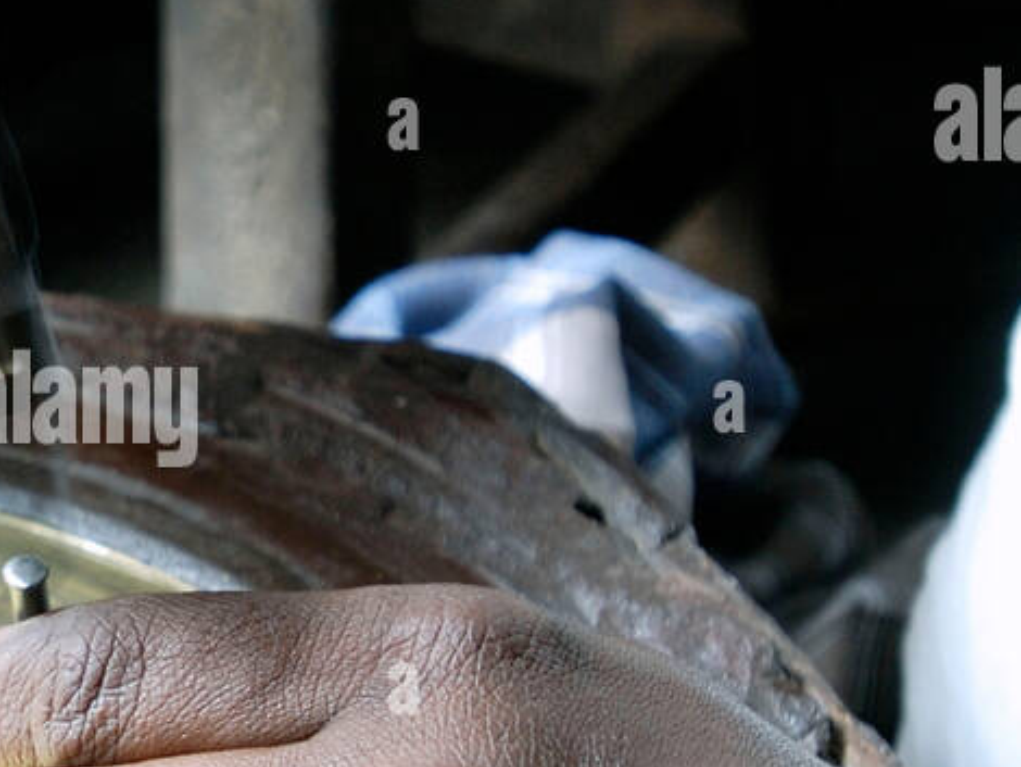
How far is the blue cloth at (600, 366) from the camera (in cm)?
101.5
